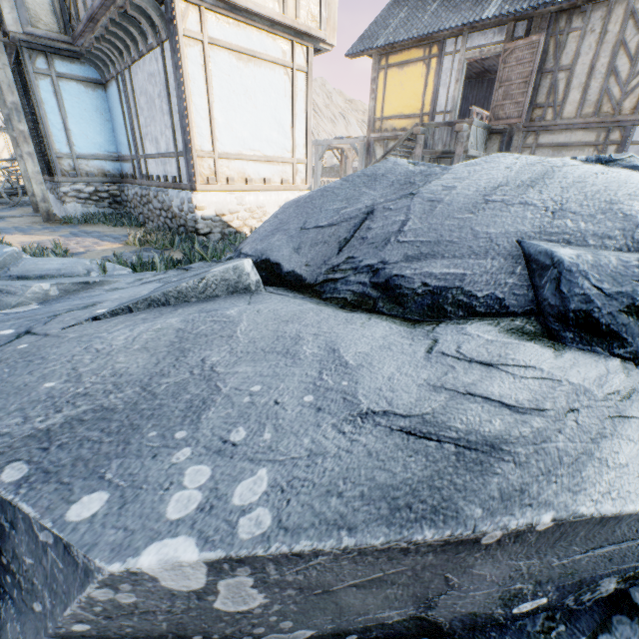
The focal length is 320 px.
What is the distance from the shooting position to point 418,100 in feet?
40.0

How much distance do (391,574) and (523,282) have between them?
2390mm

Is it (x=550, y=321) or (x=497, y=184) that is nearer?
(x=550, y=321)

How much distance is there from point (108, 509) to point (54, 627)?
531 mm

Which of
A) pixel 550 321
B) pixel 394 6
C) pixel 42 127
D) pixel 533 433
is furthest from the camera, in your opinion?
pixel 394 6

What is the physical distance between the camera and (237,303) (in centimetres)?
276

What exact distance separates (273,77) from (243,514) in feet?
25.7

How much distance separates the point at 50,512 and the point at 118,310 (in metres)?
1.47

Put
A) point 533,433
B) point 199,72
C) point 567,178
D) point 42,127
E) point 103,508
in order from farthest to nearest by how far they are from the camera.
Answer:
point 42,127 → point 199,72 → point 567,178 → point 533,433 → point 103,508

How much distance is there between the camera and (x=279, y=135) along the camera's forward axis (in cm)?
707

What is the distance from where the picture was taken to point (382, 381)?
2049mm

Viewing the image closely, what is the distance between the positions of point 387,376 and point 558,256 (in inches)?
65.9

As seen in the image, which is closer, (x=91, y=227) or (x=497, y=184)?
(x=497, y=184)

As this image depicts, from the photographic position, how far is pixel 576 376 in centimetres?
204

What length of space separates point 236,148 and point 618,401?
7.01m

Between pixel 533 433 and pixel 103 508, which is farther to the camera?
pixel 533 433

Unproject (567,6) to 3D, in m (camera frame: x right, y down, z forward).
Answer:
(6.81, -8.59, 8.77)

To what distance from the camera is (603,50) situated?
28.8 ft

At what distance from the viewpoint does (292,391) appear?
1921 mm

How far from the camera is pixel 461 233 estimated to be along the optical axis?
3.11 m

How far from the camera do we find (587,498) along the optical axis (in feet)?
4.71

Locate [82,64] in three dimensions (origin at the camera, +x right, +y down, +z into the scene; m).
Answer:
(-6.03, -6.49, 8.12)

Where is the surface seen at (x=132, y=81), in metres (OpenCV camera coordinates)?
(-4.13, -5.26, 7.05)
